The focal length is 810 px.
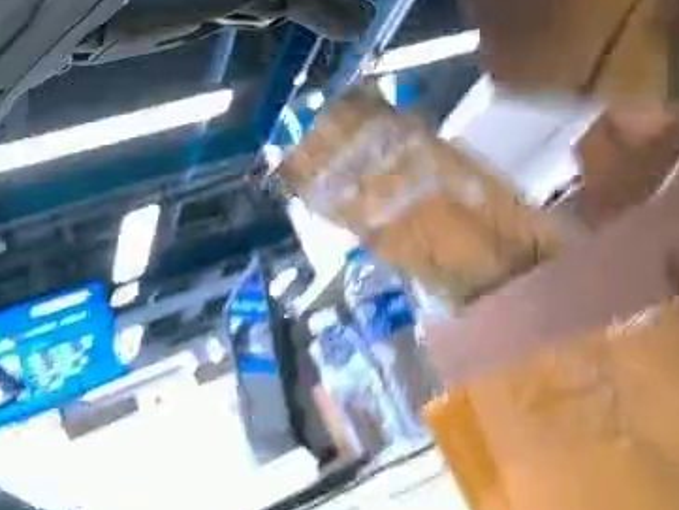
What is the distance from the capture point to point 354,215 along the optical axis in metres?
0.169

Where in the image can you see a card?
(418,189)

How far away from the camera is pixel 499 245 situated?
0.500ft

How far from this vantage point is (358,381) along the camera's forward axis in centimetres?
88.6

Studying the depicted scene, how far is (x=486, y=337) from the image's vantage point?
0.173 metres

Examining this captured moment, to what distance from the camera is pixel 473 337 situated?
0.584 feet

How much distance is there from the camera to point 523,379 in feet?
0.537

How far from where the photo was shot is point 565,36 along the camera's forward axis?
94 millimetres

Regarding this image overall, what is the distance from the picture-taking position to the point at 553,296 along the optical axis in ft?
0.475
